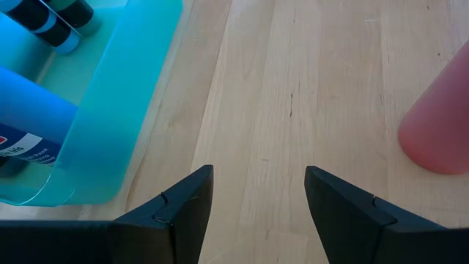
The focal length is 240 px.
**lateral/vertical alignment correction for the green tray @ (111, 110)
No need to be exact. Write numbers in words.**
left by one hundred five millimetres / up by eleven millimetres

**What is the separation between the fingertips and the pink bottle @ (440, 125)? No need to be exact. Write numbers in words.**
ninety-six millimetres

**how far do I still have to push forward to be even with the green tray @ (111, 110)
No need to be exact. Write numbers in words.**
seventy-seven millimetres

